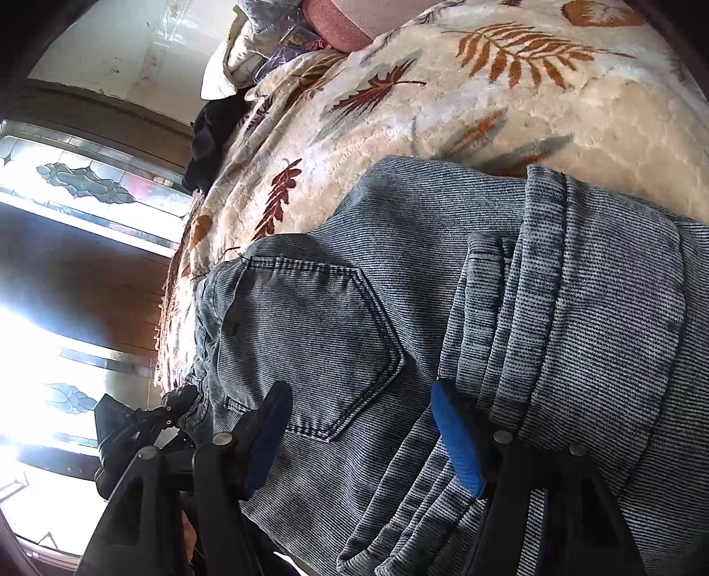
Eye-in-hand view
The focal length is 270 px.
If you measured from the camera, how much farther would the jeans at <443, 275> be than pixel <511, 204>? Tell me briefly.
The gap is 2.3 centimeters.
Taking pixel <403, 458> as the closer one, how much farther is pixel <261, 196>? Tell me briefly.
Something like 20.5 centimeters.
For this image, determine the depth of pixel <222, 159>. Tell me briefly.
Around 56.1 centimeters.
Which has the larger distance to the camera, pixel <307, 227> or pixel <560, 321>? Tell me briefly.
Pixel <307, 227>, by depth.
